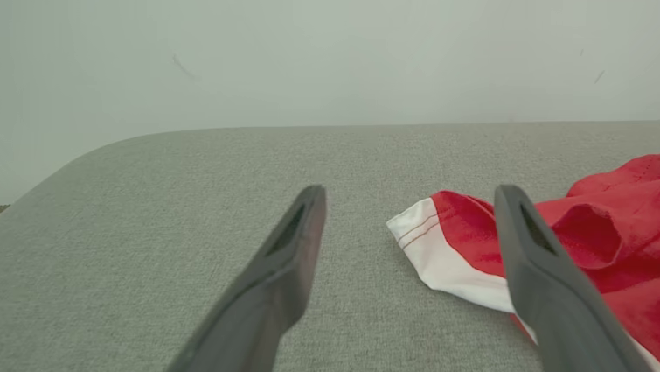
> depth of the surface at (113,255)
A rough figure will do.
0.29 metres
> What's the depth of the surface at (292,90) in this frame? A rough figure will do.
0.58 metres
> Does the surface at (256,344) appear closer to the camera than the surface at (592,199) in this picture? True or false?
true
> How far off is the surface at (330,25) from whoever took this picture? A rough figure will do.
0.53 metres
